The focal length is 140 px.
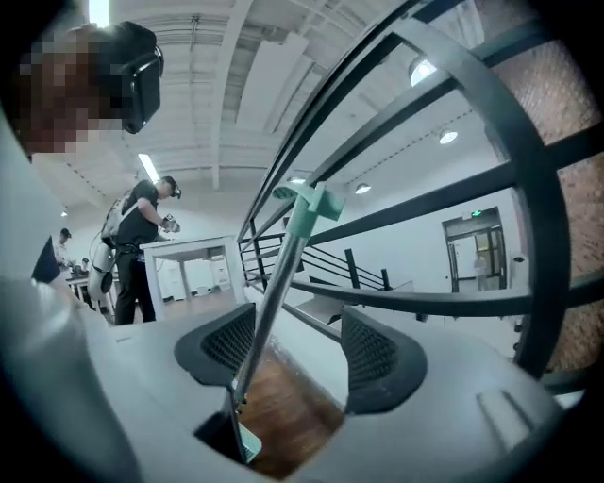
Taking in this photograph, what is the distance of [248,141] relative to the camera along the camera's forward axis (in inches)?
98.50

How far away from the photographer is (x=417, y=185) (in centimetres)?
362.5

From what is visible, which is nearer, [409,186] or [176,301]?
[176,301]

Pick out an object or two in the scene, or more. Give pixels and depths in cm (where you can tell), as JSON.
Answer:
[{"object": "white table", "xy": [193, 250], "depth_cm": 73.4}, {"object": "person", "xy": [136, 244]}, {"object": "black railing", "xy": [444, 302]}]

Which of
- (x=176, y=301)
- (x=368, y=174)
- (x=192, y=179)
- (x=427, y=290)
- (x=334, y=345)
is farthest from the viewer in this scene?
(x=368, y=174)

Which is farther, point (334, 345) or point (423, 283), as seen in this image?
point (423, 283)

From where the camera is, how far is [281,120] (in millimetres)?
2163

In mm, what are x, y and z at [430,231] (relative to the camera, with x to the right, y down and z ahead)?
(3970, -174, 3521)

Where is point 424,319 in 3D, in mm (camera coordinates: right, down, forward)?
(3249, 2178, 2791)

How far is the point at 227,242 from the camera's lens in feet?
2.682

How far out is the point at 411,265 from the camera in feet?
13.367

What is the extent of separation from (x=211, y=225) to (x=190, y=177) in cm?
136.4

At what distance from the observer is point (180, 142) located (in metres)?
1.859

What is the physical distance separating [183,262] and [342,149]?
5.442 ft

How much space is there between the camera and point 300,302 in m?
2.556

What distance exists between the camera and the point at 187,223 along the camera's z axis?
298.7 centimetres

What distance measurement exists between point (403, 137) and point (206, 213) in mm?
5740

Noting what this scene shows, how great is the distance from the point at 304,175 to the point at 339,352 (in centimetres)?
482.2
